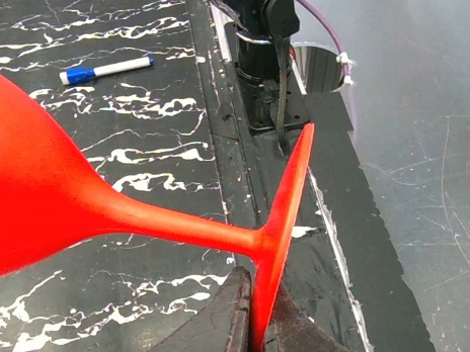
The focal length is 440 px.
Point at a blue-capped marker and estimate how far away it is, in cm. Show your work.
Pixel: (78, 75)
Edges: (60, 78), (153, 60)
Size in the image = √((153 − 60)² + (78 − 60)²) = 95 px
True size ≈ 11.3 cm
Depth = focal length × true size ÷ size in the image = 440 × 11.3 ÷ 95 = 52.3 cm
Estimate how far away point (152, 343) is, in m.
0.36
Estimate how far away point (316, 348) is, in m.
0.08
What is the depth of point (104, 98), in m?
0.52
